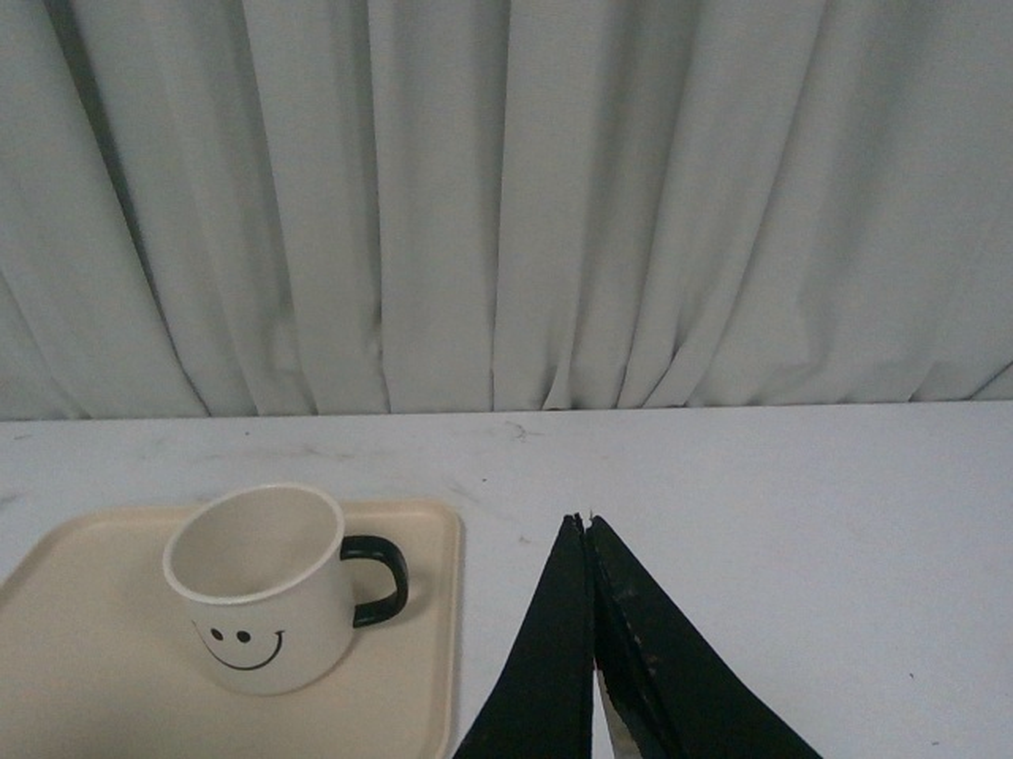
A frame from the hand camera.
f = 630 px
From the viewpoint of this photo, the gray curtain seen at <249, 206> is 483 mm away.
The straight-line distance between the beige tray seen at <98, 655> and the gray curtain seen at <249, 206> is 325 mm.
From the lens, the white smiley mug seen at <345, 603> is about 365 mm away.
